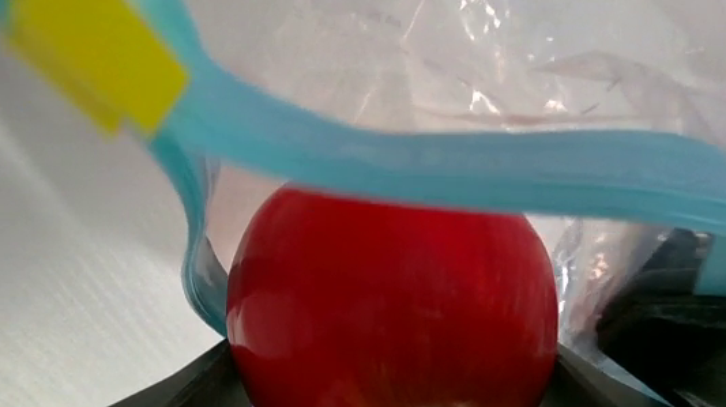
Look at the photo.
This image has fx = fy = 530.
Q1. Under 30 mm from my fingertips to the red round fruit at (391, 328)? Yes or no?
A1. no

